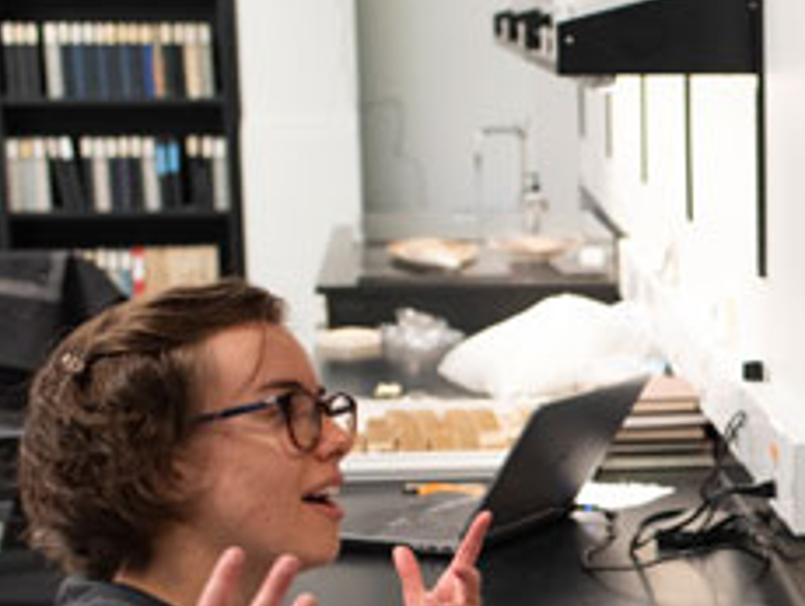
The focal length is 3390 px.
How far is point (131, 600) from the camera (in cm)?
229.0
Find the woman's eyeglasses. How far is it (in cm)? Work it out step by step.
Position in the image: (295, 415)
Edge pixels: (197, 415), (358, 415)
Size in pixels = 358 − 197 = 161 px
Real size ≈ 11.5 cm
Depth = focal length × real size / size in pixels = 3390 × 11.5 / 161 = 242.1 cm
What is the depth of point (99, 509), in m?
2.328
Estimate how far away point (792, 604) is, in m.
3.612
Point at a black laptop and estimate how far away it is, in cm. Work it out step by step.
Position in the image: (512, 488)
Edge pixels: (344, 544), (645, 383)
Size in pixels = √((645 − 344)² + (544 − 383)²) = 341 px
Real size ≈ 38.5 cm
Depth = focal length × real size / size in pixels = 3390 × 38.5 / 341 = 382.7 cm
